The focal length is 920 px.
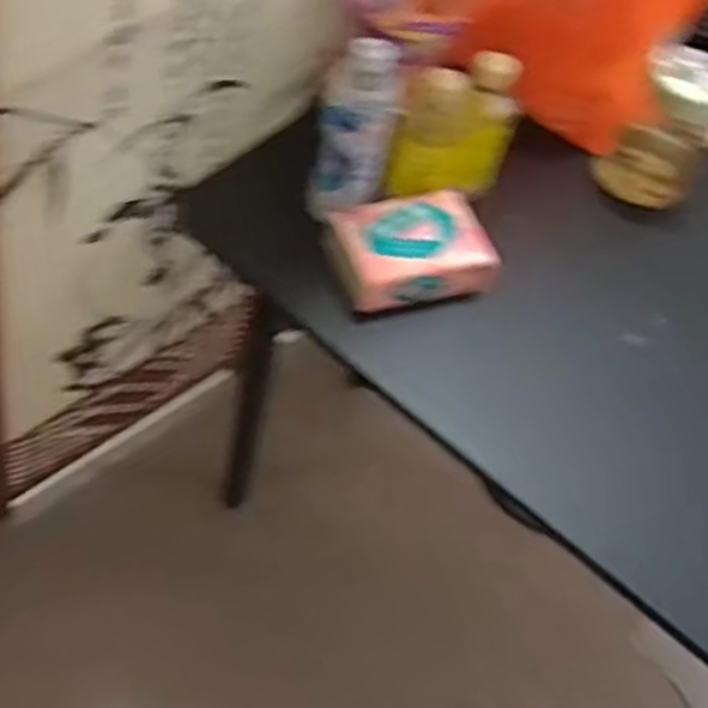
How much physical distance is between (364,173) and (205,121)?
17.2 centimetres

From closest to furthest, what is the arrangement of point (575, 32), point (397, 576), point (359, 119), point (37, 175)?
point (37, 175) < point (359, 119) < point (575, 32) < point (397, 576)

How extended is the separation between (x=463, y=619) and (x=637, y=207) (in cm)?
67.7

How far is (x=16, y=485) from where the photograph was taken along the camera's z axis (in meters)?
1.415

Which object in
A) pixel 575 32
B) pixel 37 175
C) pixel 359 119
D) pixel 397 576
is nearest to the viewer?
pixel 37 175

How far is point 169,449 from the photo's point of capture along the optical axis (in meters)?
1.521

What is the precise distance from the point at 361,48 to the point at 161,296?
495 millimetres

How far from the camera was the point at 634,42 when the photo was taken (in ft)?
3.173

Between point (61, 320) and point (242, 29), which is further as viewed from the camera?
point (61, 320)

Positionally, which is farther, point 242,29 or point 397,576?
point 397,576

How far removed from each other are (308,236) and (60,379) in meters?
0.378

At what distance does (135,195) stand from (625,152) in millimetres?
540

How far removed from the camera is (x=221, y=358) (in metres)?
1.709

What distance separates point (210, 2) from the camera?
758mm

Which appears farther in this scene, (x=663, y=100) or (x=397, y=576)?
(x=397, y=576)

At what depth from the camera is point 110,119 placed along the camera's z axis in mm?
778

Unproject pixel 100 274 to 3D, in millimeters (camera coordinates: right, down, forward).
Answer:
(-297, -91, 1043)

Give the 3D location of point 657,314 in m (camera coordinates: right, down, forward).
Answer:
(0.296, -0.047, 1.003)

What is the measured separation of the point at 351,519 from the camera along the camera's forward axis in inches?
58.41

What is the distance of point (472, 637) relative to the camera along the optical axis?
56.98 inches

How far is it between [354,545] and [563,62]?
2.631 ft

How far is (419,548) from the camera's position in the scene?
1464 millimetres

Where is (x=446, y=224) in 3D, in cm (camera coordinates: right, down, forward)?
(8.8, -13.3, 94.6)
